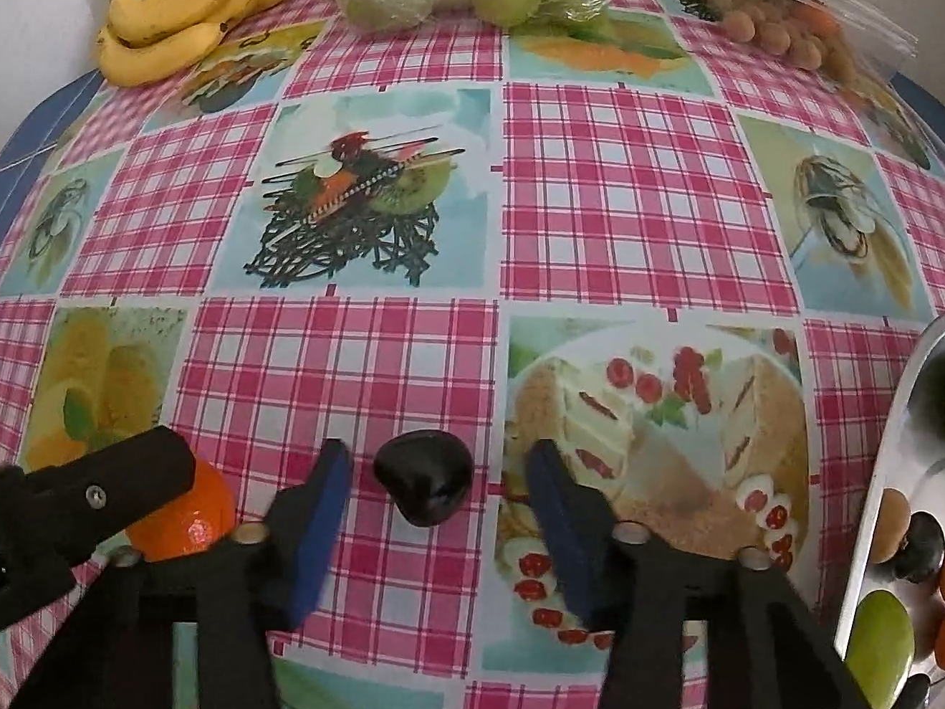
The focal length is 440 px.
Operator: Quick check: width of the dark fruit at (425, 487)?
Robot: 0.025 m
